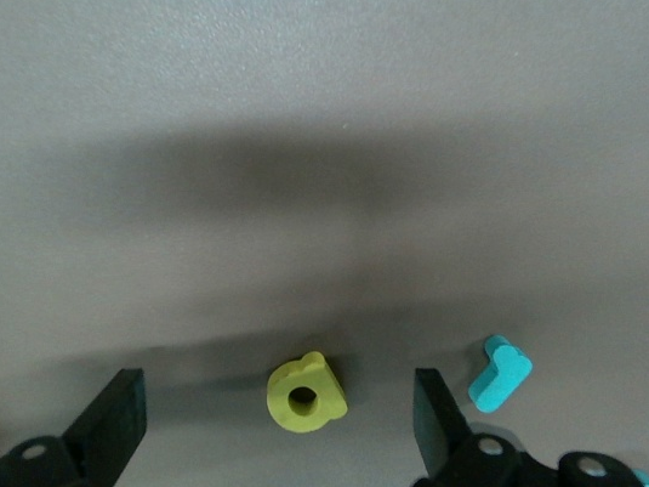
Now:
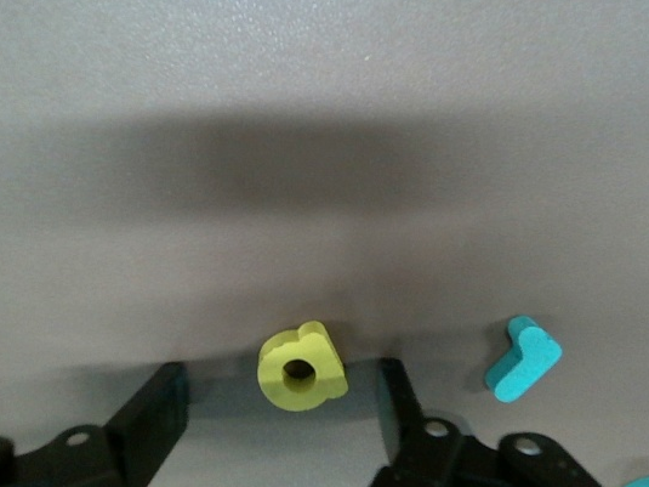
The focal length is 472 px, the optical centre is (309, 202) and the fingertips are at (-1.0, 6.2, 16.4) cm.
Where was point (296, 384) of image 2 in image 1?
[301, 408]
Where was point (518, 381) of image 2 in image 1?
[496, 394]
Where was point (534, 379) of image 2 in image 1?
[509, 391]
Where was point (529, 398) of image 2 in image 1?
[506, 408]
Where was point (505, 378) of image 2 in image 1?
[485, 391]
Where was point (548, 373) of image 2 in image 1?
[521, 385]
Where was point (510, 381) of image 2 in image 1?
[489, 394]
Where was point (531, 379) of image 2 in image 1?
[507, 391]
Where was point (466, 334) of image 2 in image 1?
[449, 352]
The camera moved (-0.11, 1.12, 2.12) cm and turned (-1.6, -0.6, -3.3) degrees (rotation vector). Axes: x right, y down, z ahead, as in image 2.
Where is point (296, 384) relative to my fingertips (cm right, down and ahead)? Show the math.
Match in image 1: (301, 408)
Lens distortion: small
Corrected for the turn = (301, 408) rotated by (1.6, 0.6, 3.3) degrees = (295, 392)
Parallax in y = 392 - 384 = 8 px, too small to triangulate
Depth by eye ~ 14.6 cm
Right of the camera = (x - centre x) * depth / focal length = (296 - 309) * 14.6 / 472 = -0.4 cm
Down from the camera = (y - centre y) * depth / focal length = (384 - 202) * 14.6 / 472 = 5.6 cm
Offset = (right, down, depth) - fingertips = (-0.4, 5.6, 14.6) - (-1.0, 6.2, 16.4) = (0.6, -0.6, -1.8) cm
Would closing now pinch that exact spot? yes
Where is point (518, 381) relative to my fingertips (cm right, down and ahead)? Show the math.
Match in image 1: (496, 394)
Lens distortion: small
Corrected for the turn = (496, 394) rotated by (1.6, 0.6, 3.3) degrees = (489, 390)
Parallax in x = 489 - 518 = -29 px
Pixels from centre = 489 - 309 = 180 px
Depth = (focal length * move right - pixels from centre * move ahead) / parallax = (472 * (-0.11) - 180 * 2.12) / (-29) = (-51.92 - 381.6) / (-29) = -433.52 / (-29) = 14.9 cm
Right of the camera = (x - centre x) * depth / focal length = (518 - 309) * 14.9 / 472 = 6.6 cm
Down from the camera = (y - centre y) * depth / focal length = (381 - 202) * 14.9 / 472 = 5.7 cm
Offset = (right, down, depth) - fingertips = (6.6, 5.7, 14.9) - (-1.0, 6.2, 16.4) = (7.6, -0.5, -1.5) cm
Would closing now pinch that exact spot? no
